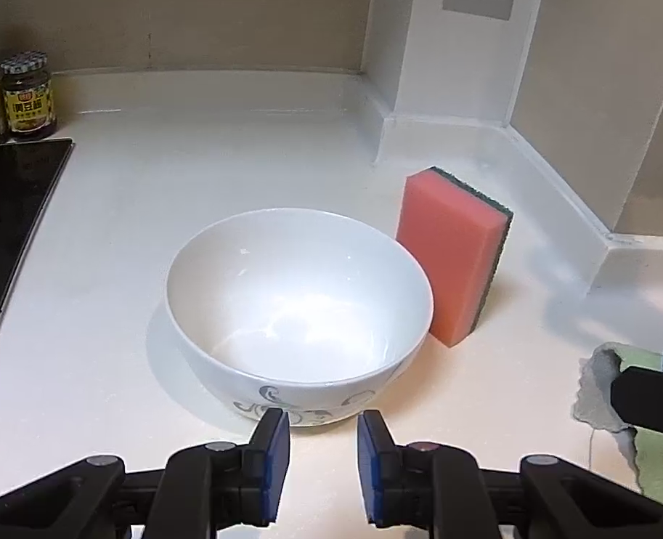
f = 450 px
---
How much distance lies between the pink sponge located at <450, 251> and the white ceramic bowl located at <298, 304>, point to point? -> Approx. 11.4 centimeters
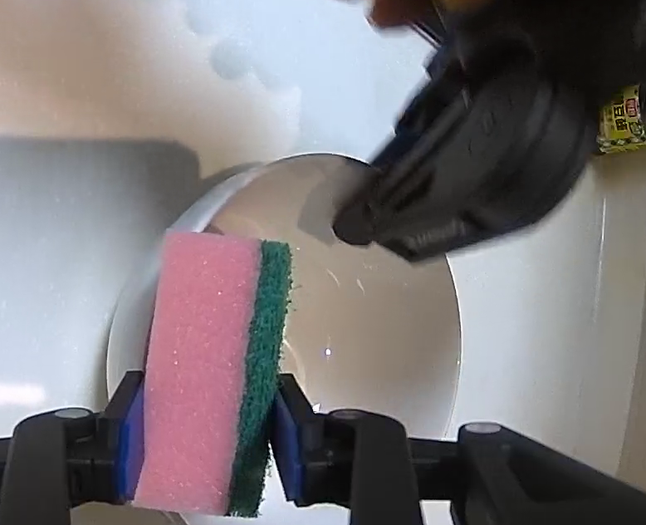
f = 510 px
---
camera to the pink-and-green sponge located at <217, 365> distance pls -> Approx. 13.0 centimeters
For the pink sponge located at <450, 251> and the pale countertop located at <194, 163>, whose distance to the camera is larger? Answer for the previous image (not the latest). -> The pale countertop
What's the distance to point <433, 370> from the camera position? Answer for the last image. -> Approx. 23.4 centimeters
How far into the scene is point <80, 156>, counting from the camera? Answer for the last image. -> Approx. 18.7 centimeters
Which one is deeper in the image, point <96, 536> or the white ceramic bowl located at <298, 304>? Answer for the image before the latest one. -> The white ceramic bowl located at <298, 304>
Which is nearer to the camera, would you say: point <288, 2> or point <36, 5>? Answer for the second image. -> Point <36, 5>
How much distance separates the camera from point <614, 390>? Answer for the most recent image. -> Approx. 48.3 centimeters
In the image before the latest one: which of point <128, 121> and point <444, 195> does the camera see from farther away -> Point <128, 121>
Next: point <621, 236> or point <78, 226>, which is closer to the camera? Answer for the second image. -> Point <78, 226>
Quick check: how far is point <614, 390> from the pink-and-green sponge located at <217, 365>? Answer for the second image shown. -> Approx. 48.1 centimeters
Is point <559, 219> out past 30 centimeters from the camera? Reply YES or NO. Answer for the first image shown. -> YES
